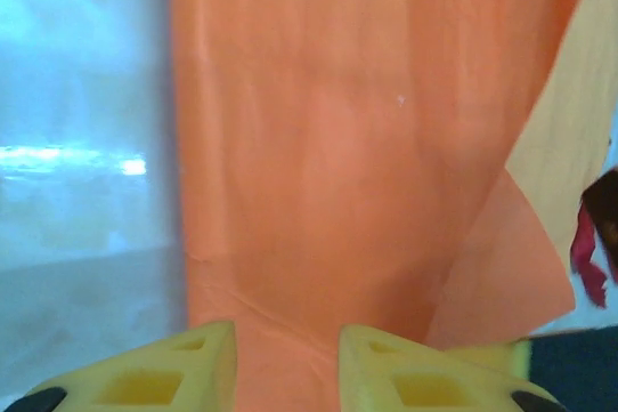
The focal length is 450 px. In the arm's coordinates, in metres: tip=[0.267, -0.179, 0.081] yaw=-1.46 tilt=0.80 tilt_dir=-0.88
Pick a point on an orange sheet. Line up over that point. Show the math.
Orange sheet: pixel (364, 46)
Going straight down, the gripper lands at: (149, 275)
Error right in the image: about 0.097 m
Error up in the image: about 0.089 m
Image right, in the arm's axes = (cos(yaw), sin(yaw)) = (cos(-1.46), sin(-1.46)) = (0.111, -0.994)
Image up, in the arm's axes = (-sin(yaw), cos(yaw)) = (0.994, 0.111)
Move = error right * image right + error up * image up = 0.097 * (0.111, -0.994) + 0.089 * (0.994, 0.111) = (0.099, -0.087) m
Goal = tip + move = (0.267, -0.179) + (0.099, -0.087) = (0.366, -0.266) m
Length of the move = sqrt(0.099^2 + (-0.087)^2) = 0.132 m
Already lined up (within 0.02 m)? 0.132 >= 0.02, so no
